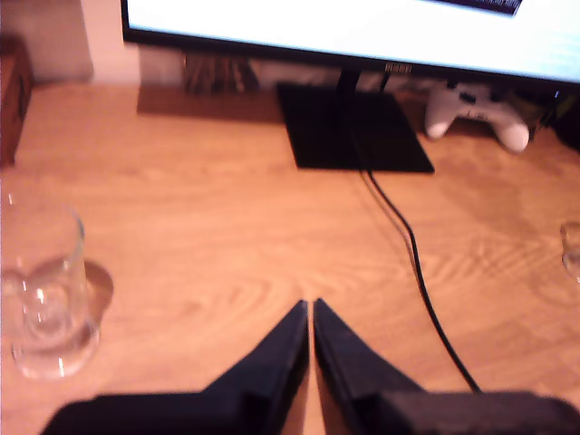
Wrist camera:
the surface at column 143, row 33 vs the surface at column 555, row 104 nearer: The surface at column 143, row 33.
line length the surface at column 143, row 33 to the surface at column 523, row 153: 0.544 m.
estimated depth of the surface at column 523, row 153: 0.623 m.
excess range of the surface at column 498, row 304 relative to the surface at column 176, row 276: 0.061 m.
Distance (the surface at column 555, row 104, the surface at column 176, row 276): 0.613 m.
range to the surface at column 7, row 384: 0.265 m.
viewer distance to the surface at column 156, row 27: 0.367 m.
